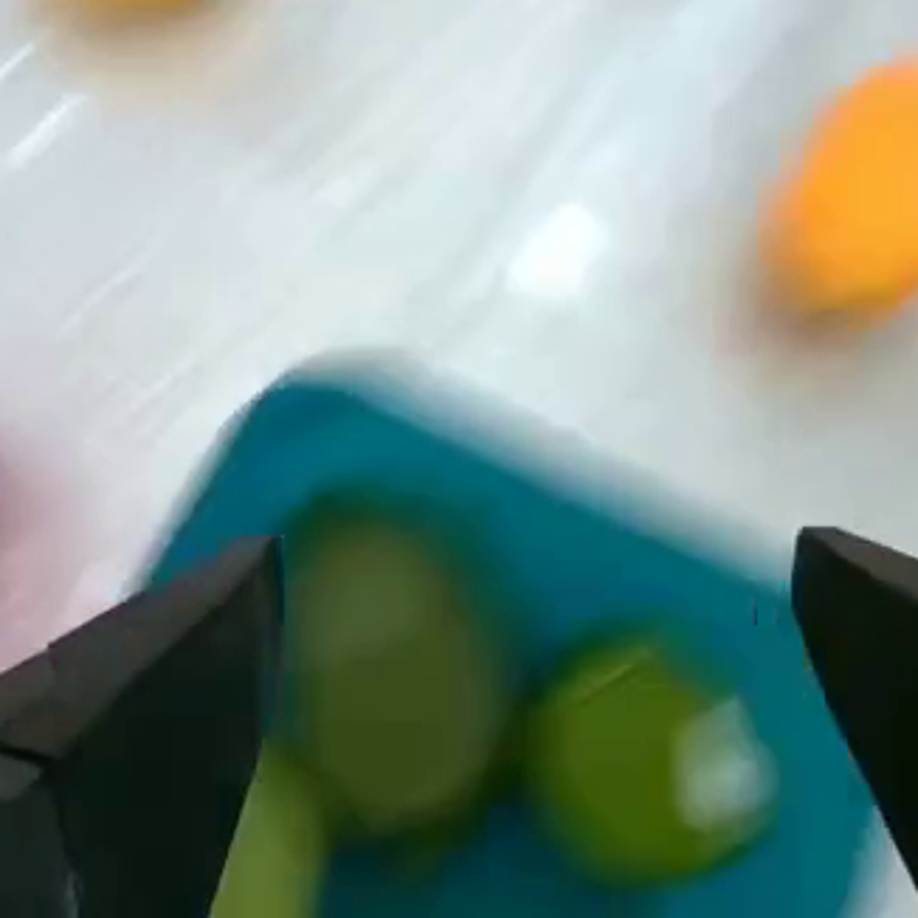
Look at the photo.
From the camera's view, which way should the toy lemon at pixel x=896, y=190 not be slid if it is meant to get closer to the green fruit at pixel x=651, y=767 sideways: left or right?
right
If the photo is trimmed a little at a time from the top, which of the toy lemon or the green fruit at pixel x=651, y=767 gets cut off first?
the toy lemon
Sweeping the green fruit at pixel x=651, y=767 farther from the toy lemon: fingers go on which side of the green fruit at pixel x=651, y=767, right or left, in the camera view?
right
